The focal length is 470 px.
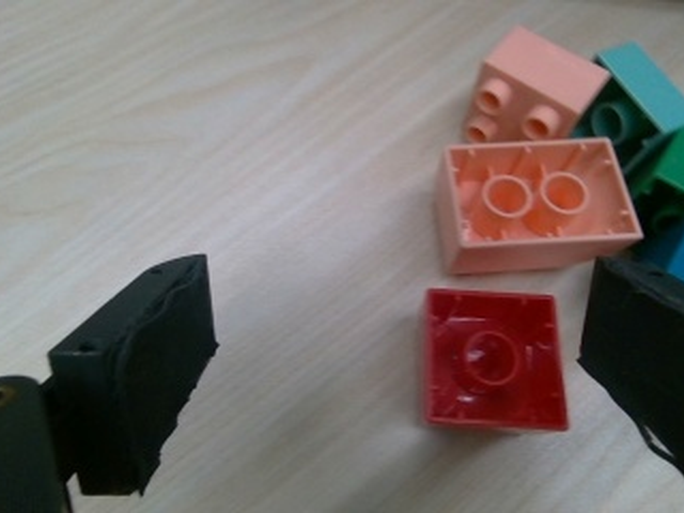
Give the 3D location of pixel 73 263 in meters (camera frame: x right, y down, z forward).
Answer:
(-0.083, 0.002, 0.146)

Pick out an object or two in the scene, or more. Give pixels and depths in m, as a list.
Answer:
- small red brick (496, 355): 0.116 m
- pink brick (539, 204): 0.126 m

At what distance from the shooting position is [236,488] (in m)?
0.120

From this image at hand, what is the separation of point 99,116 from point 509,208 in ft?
0.477

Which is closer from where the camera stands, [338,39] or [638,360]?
[638,360]

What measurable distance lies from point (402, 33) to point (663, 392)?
15.7 centimetres

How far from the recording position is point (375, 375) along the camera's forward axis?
129 mm

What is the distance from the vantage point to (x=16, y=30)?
188mm

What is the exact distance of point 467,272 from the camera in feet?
0.446

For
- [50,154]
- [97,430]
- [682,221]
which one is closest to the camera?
[97,430]

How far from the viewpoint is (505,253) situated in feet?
0.401

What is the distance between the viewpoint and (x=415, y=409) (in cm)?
12.5

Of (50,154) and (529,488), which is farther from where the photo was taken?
(50,154)

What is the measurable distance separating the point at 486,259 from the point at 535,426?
0.044 metres

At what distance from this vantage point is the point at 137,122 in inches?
6.59

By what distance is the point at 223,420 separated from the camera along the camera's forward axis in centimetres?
12.7

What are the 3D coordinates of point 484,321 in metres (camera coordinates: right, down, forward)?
(0.038, 0.017, 0.122)
